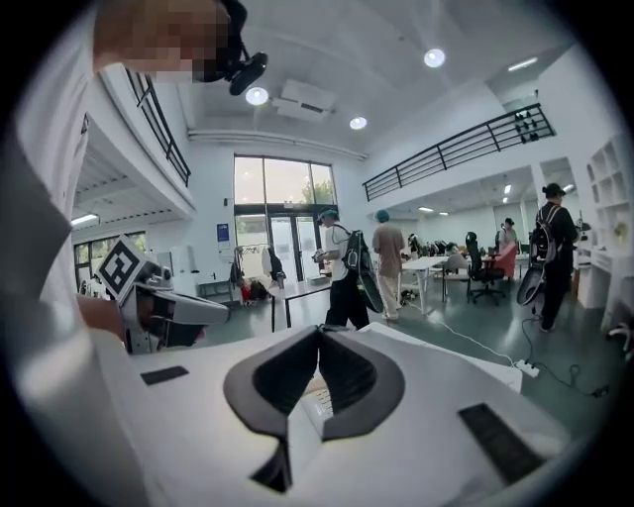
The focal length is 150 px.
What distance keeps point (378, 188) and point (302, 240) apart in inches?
136.09

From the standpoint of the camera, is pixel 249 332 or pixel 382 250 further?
pixel 249 332

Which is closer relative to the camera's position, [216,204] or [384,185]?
[216,204]

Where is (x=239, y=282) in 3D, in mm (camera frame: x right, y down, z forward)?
(-2156, 882, 3771)

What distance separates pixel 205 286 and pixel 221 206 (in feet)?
7.474

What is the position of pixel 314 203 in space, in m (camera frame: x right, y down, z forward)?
(-0.121, -1.657, 5.110)

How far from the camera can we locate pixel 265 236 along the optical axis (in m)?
4.345

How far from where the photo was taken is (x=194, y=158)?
10.687 feet

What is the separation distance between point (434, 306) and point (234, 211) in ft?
17.280

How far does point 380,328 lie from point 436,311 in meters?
2.121

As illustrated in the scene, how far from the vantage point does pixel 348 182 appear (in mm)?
5499

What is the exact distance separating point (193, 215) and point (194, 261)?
4.169ft

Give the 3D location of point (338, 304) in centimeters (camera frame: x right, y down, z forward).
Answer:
(22.3, 59.4, 157.9)

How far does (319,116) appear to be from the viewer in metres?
3.589

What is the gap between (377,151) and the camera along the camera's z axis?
15.946 feet

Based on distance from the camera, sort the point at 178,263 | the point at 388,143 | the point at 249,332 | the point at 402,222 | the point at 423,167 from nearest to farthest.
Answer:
the point at 249,332 → the point at 178,263 → the point at 423,167 → the point at 388,143 → the point at 402,222

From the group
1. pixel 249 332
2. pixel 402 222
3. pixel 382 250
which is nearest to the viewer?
pixel 382 250

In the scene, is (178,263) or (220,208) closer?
(178,263)

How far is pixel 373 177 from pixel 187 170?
6215 millimetres

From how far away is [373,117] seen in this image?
3686 millimetres

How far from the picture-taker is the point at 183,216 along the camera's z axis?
303.6 cm

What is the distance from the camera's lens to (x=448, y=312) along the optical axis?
5.962 ft

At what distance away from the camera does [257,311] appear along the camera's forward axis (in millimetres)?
3365
